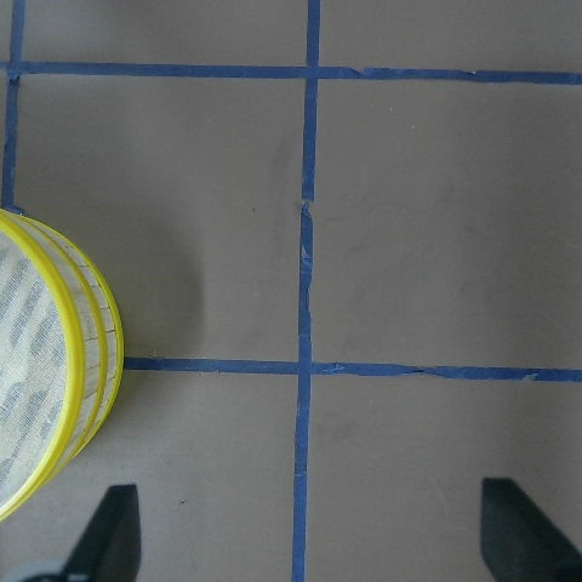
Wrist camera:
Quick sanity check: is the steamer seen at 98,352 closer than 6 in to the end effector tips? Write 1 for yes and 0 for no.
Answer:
0
